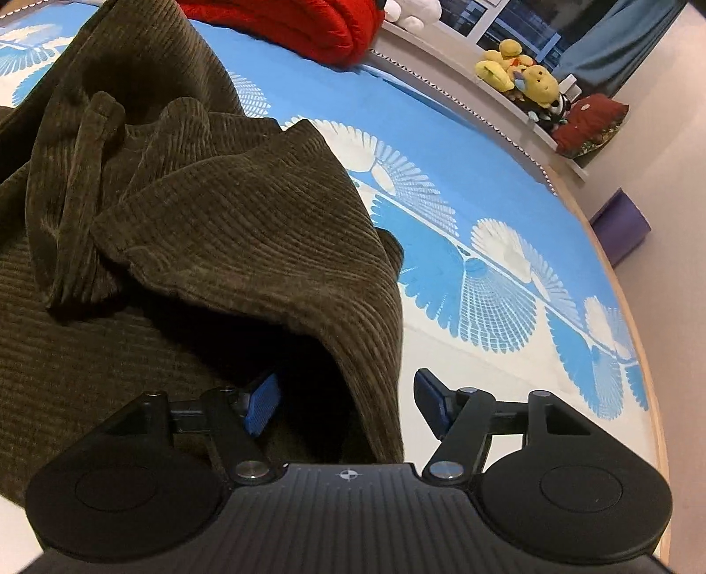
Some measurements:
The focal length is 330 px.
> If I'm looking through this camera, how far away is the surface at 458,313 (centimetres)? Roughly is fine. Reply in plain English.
Close to 31 centimetres.
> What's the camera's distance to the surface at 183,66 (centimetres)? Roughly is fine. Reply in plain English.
20 centimetres, roughly.
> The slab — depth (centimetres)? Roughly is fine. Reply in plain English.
I can't tell, because I don't see any slab.
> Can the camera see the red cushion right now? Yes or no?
Yes
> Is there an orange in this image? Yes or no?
No
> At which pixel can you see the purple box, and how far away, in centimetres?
622,225, 87 centimetres
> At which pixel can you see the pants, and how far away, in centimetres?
242,220, 18 centimetres
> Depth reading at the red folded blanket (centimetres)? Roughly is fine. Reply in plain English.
About 54 centimetres.
